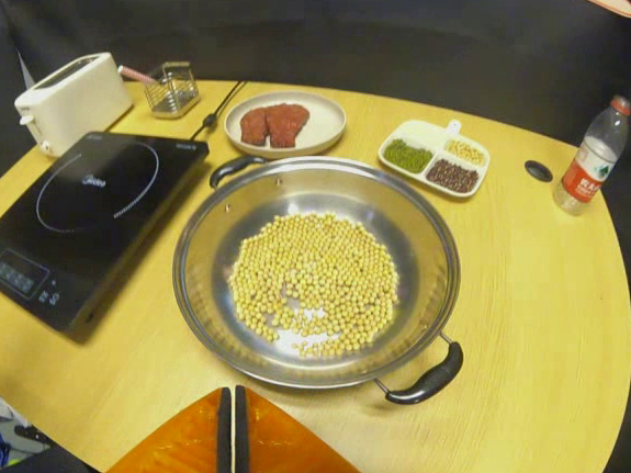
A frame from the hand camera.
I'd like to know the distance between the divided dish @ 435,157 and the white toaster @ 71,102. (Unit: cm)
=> 62.6 centimeters.
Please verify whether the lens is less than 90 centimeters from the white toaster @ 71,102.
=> Yes.
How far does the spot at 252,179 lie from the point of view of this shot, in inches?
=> 14.8 inches.
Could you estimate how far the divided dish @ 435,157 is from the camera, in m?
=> 0.491 meters.
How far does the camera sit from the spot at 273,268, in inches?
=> 14.8 inches.
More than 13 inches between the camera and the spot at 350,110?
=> Yes.
